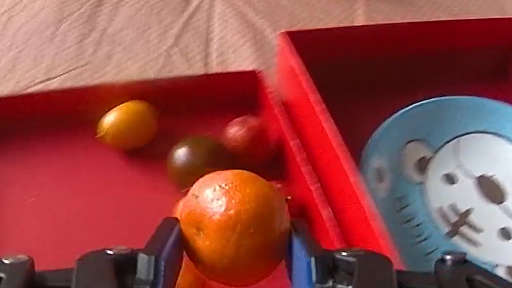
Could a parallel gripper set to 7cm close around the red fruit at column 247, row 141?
Yes.
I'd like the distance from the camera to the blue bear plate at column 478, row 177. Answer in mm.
About 304mm.
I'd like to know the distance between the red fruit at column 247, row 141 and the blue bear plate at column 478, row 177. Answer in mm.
About 169mm apart.
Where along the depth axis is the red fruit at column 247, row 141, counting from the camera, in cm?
30cm, roughly.
